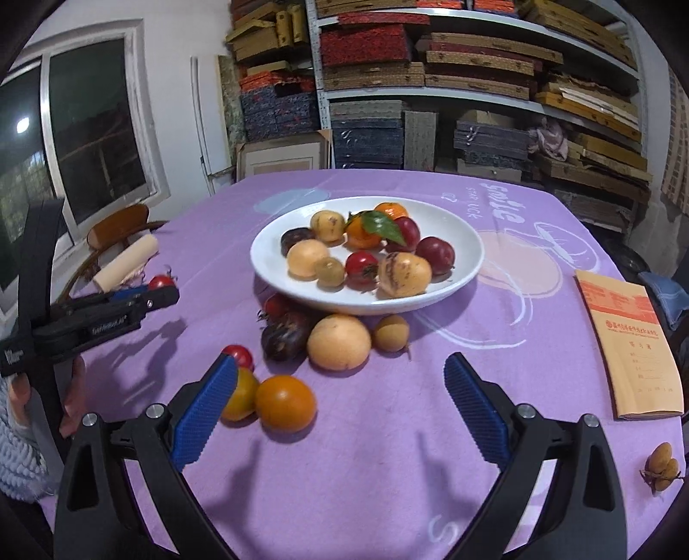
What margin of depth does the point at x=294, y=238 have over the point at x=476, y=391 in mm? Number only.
224
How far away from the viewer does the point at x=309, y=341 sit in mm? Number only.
195
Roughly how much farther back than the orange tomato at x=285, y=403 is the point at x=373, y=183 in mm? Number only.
437
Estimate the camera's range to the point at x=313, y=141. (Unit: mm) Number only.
1304
